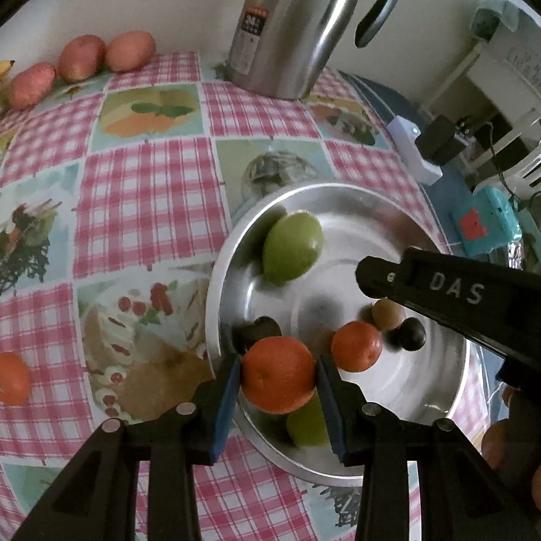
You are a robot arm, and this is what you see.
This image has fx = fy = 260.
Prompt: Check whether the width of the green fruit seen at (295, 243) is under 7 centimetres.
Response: Yes.

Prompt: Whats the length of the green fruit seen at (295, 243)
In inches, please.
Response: About 2.1 inches.

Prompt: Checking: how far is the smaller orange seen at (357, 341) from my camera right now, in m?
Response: About 0.160 metres.

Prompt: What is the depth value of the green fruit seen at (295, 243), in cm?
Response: About 16.2 centimetres.

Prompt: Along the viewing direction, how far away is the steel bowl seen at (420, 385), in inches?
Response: About 7.8 inches.

